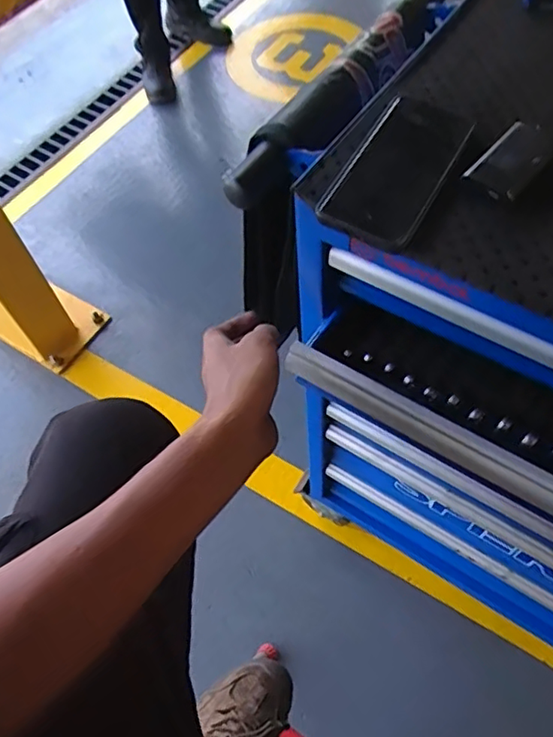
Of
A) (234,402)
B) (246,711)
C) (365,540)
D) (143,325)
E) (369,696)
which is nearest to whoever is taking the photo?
(234,402)

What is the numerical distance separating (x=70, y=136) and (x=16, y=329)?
1.05 m

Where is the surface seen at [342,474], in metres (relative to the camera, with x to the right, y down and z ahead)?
(0.119, 0.188, 1.010)

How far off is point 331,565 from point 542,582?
0.53 meters

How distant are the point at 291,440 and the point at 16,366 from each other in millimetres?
836

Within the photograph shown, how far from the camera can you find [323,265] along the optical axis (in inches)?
22.21

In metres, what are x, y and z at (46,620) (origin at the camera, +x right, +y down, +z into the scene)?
(-0.141, 0.154, 0.350)

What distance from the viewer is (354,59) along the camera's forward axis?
2.130 ft

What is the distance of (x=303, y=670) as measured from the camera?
47.57 inches

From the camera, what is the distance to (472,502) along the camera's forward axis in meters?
0.81

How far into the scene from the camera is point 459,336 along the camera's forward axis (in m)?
0.52

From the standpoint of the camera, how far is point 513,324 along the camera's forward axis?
45.4 cm

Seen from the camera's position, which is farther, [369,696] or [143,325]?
[143,325]

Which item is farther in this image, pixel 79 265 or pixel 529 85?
pixel 79 265

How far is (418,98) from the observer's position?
1.808 feet

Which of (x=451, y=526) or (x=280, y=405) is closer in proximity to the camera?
(x=451, y=526)

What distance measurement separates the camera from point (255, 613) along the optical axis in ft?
4.13

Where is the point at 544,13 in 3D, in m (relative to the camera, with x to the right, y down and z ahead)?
(0.291, -0.385, 0.620)

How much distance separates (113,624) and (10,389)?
1.39m

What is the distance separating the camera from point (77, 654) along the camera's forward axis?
0.36 m

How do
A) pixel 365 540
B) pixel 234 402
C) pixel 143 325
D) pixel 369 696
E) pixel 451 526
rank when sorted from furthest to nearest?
pixel 143 325 > pixel 365 540 > pixel 369 696 > pixel 451 526 > pixel 234 402

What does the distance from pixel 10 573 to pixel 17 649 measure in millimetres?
46

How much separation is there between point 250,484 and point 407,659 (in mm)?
499
